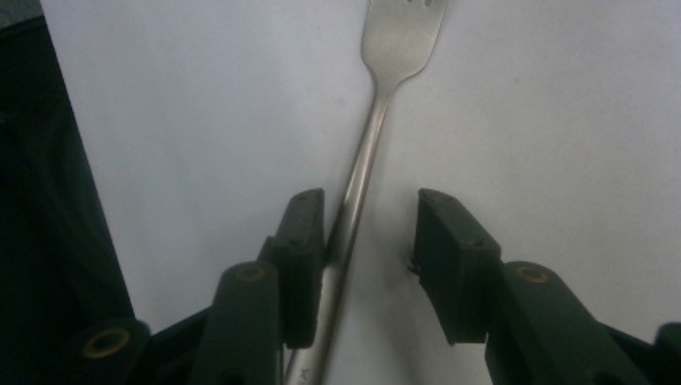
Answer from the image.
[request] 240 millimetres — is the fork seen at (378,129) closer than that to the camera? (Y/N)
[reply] Y.
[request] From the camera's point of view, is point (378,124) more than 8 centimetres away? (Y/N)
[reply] Y.
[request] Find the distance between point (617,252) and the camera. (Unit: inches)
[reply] Around 4.2 inches.
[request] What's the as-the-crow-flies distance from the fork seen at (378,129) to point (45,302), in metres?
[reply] Just about 0.176 metres.
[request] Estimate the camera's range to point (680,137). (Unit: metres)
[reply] I'd say 0.107 metres.
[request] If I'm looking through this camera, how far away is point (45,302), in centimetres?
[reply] I'd say 16.4 centimetres.
